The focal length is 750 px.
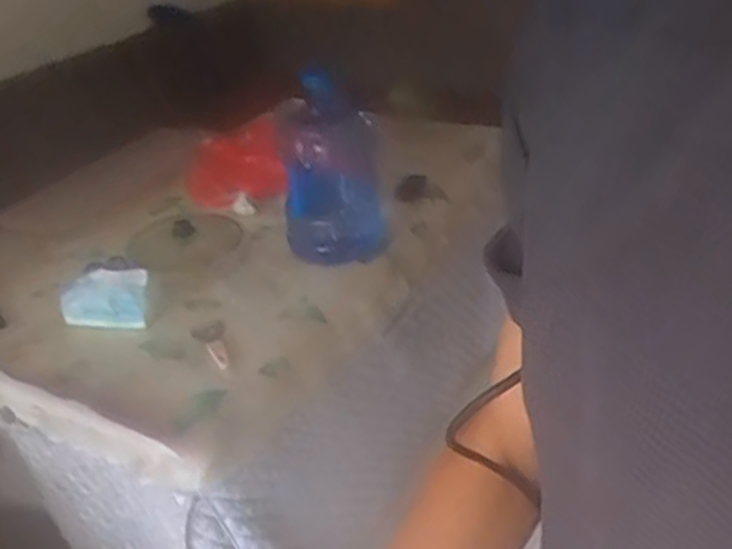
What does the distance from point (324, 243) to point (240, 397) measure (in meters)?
0.421

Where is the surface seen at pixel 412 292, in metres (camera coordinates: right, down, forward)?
(0.107, 0.041, 1.709)

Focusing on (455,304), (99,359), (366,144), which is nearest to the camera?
(99,359)

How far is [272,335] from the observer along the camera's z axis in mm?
1345

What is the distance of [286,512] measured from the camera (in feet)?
4.464

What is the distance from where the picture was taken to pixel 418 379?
1.740 m

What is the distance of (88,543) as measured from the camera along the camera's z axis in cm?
144.6

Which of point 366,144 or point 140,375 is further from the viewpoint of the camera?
point 366,144

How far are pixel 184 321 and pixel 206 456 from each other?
1.115 ft

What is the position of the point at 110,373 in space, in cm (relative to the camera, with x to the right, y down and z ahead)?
(-44.6, 17.3, 129.9)

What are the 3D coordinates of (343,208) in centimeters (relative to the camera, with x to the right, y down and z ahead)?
(-4.6, -13.3, 150.7)

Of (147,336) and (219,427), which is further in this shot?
(147,336)

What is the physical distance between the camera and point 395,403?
1.666 metres

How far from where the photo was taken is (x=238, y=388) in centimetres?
124.0

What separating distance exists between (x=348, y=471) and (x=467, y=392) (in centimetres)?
44.9

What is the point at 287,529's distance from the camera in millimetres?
1367

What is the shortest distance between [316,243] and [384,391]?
0.358m

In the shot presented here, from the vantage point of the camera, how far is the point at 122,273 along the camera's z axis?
4.656 feet

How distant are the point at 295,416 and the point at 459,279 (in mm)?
673

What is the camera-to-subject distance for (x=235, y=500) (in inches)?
48.92

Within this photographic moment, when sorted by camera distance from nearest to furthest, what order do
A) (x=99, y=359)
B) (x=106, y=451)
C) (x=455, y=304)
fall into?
1. (x=106, y=451)
2. (x=99, y=359)
3. (x=455, y=304)

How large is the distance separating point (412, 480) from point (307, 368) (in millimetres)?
486
